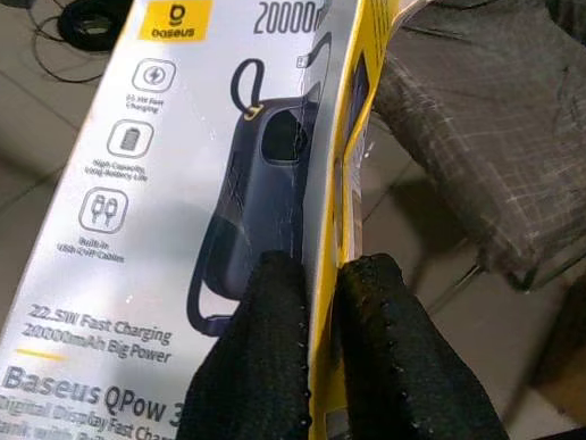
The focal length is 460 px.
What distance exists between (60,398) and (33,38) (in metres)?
1.26

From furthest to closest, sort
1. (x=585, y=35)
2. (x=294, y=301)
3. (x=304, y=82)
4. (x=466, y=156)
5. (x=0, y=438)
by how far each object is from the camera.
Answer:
1. (x=585, y=35)
2. (x=466, y=156)
3. (x=304, y=82)
4. (x=0, y=438)
5. (x=294, y=301)

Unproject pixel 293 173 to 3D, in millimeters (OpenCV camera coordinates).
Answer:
(0, -12, 119)

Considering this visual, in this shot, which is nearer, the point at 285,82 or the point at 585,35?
the point at 285,82

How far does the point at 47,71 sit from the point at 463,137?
37.79 inches

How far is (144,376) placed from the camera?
106 mm

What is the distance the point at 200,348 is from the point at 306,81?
76 mm

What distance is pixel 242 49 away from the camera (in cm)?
13.7

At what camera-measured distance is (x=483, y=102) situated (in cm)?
61.8

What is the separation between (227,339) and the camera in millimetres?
67

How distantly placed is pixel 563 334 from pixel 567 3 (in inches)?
24.24

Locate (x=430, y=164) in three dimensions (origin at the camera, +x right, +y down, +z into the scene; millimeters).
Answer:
(174, -70, 582)

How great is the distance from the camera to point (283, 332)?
66 mm

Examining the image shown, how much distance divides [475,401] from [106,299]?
8.8 cm

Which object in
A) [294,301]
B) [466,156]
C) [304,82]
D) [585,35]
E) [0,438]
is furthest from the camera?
[585,35]

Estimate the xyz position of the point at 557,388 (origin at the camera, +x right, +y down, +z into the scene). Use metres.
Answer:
(0.473, 0.302, 0.814)

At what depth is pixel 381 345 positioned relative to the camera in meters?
0.07

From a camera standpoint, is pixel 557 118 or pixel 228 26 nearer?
pixel 228 26

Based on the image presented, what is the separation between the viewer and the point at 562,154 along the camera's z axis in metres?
0.58

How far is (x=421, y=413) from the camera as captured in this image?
59 mm

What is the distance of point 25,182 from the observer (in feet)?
2.98
